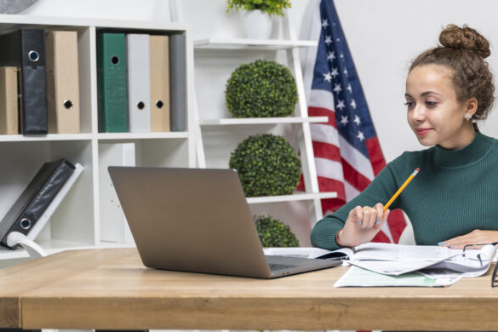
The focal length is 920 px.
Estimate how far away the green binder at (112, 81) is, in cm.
281.2
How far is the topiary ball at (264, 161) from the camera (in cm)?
313.3
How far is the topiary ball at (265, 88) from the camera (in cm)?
316.4
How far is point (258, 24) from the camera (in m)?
3.22
